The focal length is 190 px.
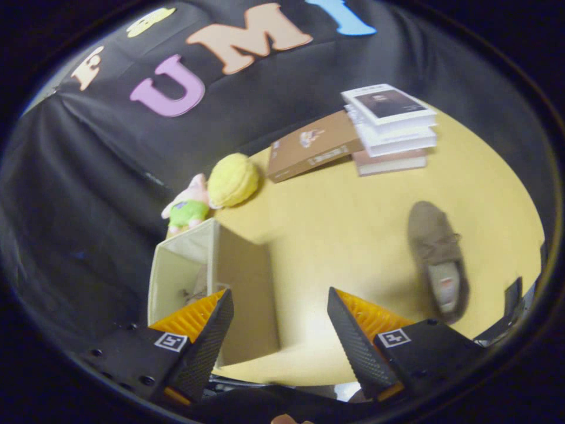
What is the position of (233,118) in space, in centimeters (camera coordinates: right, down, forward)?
(-21.5, -47.3, 74.0)

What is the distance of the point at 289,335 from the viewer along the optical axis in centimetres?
28.9

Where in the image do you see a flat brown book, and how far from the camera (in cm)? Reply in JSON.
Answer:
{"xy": [312, 146], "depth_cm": 46.9}

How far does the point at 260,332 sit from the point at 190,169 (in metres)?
0.925

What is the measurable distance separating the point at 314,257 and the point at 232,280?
17.1 cm

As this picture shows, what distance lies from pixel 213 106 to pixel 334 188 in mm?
665

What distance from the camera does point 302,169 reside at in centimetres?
49.4

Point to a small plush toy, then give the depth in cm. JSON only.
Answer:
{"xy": [187, 208], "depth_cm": 54.5}

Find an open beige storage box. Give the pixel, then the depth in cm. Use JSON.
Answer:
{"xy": [212, 277], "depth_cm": 23.3}

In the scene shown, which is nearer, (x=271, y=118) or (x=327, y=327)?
(x=327, y=327)

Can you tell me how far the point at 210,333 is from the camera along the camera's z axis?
0.078m

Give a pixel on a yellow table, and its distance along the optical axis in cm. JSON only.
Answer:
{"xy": [348, 236], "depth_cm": 36.0}

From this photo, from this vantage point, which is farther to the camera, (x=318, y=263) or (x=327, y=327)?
(x=318, y=263)

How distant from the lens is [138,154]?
76.1cm

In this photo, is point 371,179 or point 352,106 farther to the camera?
point 352,106

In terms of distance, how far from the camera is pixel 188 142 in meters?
0.795

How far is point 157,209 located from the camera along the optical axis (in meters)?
0.883

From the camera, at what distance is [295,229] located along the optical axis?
42.9 cm

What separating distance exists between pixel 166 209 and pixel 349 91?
0.781 metres

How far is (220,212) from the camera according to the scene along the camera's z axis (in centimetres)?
60.0

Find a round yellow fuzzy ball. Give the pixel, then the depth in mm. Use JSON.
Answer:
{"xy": [233, 179], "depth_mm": 500}

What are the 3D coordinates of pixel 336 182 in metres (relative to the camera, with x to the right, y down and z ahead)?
(0.131, -0.081, 0.449)
